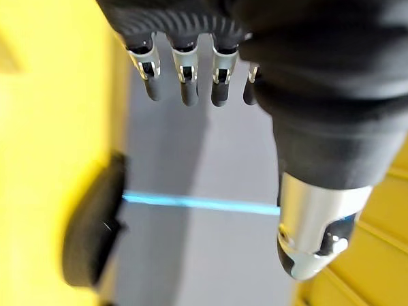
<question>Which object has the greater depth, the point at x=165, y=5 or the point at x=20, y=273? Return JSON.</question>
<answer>{"value": "point at x=20, y=273"}</answer>
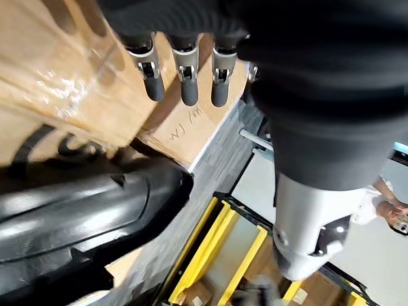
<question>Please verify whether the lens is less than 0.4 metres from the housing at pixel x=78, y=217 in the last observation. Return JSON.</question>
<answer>{"value": true}</answer>
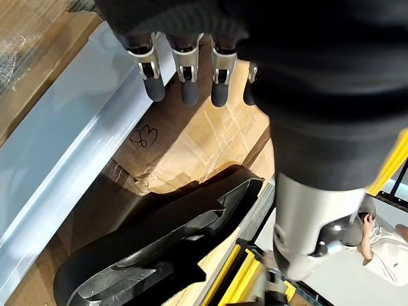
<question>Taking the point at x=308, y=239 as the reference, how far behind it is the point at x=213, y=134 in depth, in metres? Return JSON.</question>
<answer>{"value_m": 0.181}</answer>
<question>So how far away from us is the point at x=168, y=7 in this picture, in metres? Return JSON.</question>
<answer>{"value_m": 0.064}</answer>
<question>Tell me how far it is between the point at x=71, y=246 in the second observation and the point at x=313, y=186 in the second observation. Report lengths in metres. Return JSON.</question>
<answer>{"value_m": 0.281}</answer>
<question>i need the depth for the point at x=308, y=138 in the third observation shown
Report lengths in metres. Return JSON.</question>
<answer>{"value_m": 0.061}</answer>
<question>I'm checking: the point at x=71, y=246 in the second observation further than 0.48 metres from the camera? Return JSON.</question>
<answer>{"value": false}</answer>
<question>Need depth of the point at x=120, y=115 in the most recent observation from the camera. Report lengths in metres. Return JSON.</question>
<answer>{"value_m": 0.187}</answer>
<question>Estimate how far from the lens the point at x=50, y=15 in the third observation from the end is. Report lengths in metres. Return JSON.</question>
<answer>{"value_m": 0.182}</answer>
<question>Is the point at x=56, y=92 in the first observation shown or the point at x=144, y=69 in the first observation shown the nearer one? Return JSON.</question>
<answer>{"value": "point at x=144, y=69 in the first observation shown"}</answer>
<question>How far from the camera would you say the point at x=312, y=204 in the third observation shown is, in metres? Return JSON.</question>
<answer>{"value_m": 0.076}</answer>
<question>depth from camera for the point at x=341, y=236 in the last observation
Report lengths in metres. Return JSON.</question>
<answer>{"value_m": 0.081}</answer>
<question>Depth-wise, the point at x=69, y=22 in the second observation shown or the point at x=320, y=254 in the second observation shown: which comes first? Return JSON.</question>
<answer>{"value": "point at x=320, y=254 in the second observation shown"}</answer>
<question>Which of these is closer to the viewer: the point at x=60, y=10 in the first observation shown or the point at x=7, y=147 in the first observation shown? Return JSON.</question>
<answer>{"value": "point at x=7, y=147 in the first observation shown"}</answer>
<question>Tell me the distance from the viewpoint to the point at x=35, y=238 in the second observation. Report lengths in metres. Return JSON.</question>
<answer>{"value_m": 0.207}</answer>
